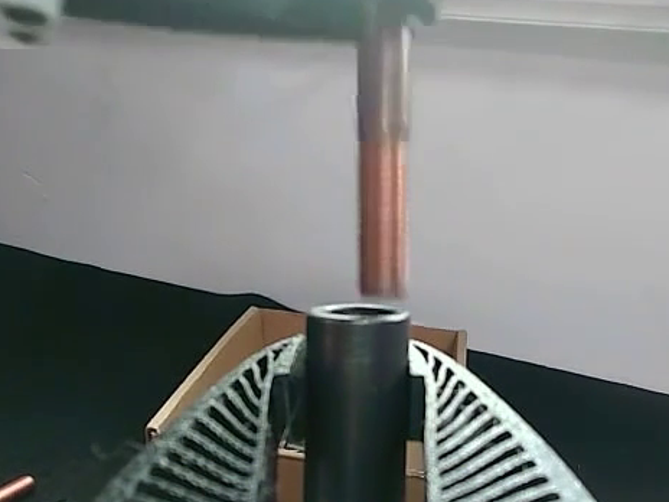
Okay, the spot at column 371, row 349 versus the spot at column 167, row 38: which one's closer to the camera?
the spot at column 371, row 349
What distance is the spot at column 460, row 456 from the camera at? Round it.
about 10cm
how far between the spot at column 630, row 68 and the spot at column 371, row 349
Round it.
about 37cm
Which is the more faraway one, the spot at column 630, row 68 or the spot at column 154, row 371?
the spot at column 154, row 371
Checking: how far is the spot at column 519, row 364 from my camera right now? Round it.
about 50cm
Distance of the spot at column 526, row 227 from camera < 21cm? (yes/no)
no
